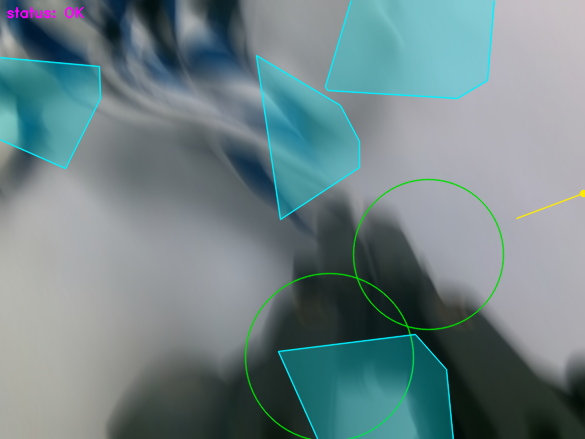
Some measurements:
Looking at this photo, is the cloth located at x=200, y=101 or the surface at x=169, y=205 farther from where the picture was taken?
surface at x=169, y=205
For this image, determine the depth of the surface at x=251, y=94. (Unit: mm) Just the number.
98
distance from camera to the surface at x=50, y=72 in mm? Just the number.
110
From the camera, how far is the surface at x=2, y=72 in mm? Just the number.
99
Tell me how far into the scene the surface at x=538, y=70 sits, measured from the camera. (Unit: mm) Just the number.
173
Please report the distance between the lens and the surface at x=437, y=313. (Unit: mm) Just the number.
66
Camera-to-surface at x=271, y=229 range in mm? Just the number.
99
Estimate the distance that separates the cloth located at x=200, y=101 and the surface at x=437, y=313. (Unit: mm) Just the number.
70
